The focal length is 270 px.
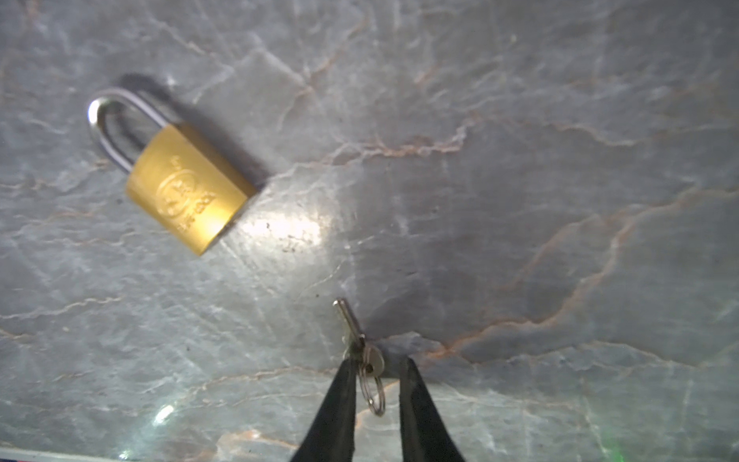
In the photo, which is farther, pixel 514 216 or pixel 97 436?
pixel 97 436

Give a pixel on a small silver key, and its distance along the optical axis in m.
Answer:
(354, 335), 0.094 m

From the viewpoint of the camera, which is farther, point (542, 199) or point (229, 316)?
point (229, 316)

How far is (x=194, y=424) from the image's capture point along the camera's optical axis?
0.129 m

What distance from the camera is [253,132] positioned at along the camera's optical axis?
0.232 ft

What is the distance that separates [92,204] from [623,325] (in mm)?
170

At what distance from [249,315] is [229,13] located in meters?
0.084

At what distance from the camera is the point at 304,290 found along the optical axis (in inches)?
3.53

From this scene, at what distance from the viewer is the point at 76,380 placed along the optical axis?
12.5 centimetres

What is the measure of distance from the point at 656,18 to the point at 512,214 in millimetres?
46

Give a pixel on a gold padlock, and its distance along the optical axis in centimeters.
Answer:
(186, 186), 6.8 centimeters

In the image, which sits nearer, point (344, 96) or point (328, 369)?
point (344, 96)

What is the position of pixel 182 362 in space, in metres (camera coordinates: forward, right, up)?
(0.112, -0.076, -0.050)

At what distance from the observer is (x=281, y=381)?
0.110 meters

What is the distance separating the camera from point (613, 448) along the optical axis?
10.3 cm

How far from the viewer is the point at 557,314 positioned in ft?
0.268

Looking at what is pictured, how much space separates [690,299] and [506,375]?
0.185ft

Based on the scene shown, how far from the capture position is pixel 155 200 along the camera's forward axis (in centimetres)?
7.0

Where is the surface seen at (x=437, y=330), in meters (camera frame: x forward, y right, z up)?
(0.090, 0.023, -0.031)
